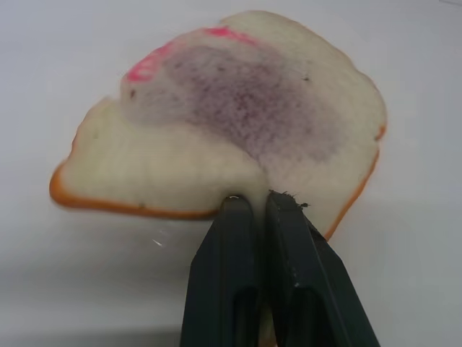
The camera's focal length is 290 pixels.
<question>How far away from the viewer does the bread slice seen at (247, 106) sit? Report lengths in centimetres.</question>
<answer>10.9 cm</answer>
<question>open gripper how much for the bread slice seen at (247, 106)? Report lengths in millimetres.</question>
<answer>118 mm</answer>
